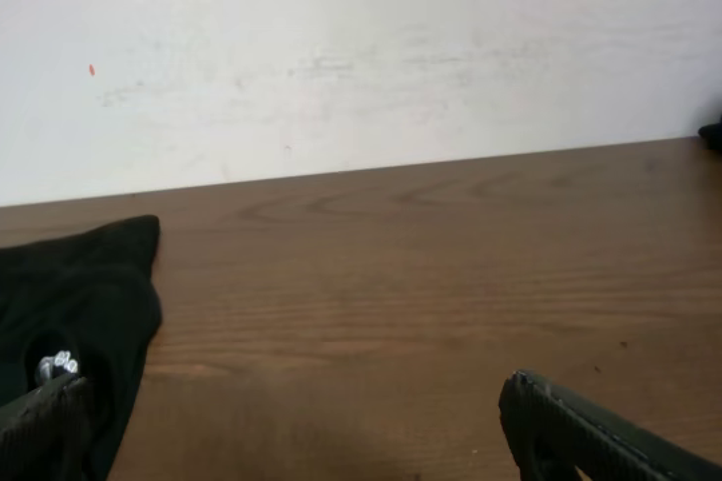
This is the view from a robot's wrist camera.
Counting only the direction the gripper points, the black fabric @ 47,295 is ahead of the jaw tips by 23.4 centimetres.
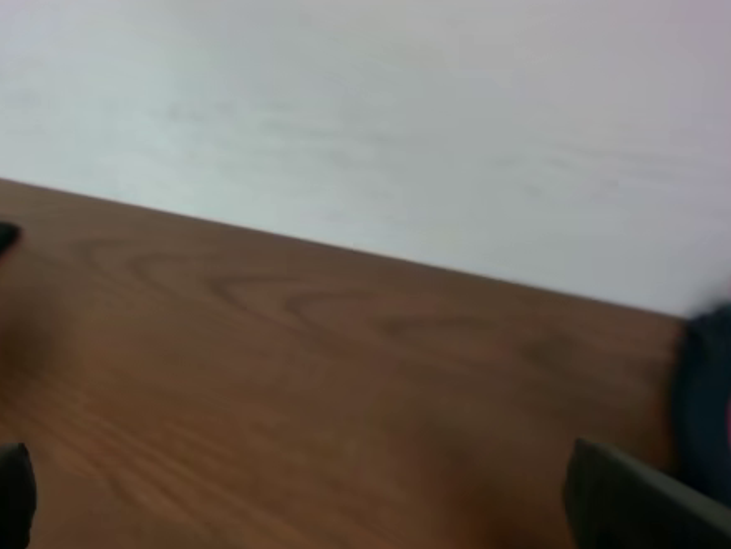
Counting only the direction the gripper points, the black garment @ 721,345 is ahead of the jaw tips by 24.8 centimetres.
